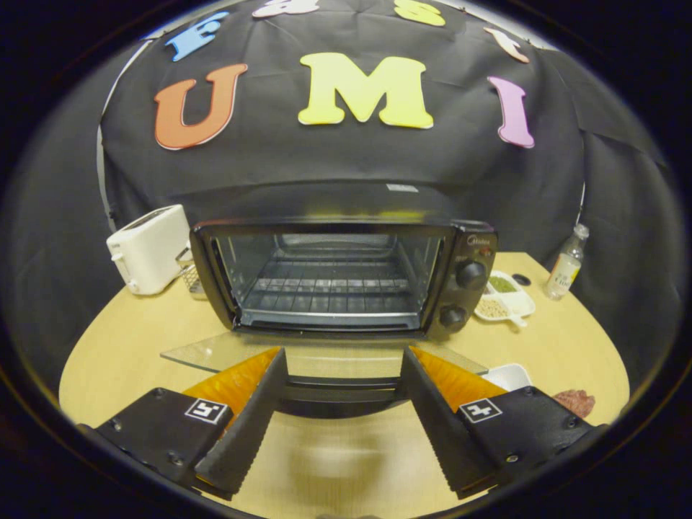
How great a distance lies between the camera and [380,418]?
202mm

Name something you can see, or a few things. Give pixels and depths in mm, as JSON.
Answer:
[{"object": "oven door", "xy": [325, 355], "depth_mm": 296}, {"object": "bowl", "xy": [508, 375], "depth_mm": 200}]

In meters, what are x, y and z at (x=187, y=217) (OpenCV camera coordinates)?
(-0.472, -0.146, 0.560)

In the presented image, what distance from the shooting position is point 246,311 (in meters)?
0.299

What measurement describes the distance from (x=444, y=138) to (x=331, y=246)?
46.3cm

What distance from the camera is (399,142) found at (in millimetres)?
522

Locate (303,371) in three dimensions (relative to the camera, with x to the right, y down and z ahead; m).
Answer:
(-0.055, 0.167, 0.266)

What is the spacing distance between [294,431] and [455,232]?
30.5cm

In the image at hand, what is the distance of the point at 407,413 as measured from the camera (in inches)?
8.11

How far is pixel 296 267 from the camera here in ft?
1.338

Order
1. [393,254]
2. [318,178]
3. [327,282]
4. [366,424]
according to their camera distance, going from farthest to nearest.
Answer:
[318,178]
[393,254]
[327,282]
[366,424]

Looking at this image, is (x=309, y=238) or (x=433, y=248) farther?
(x=309, y=238)

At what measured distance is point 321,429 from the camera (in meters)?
0.186

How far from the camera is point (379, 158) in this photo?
54.1 cm

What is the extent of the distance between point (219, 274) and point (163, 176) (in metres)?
0.550

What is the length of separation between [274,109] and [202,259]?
19.74 inches

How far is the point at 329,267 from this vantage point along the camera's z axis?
413 mm

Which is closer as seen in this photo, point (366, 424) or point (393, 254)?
point (366, 424)
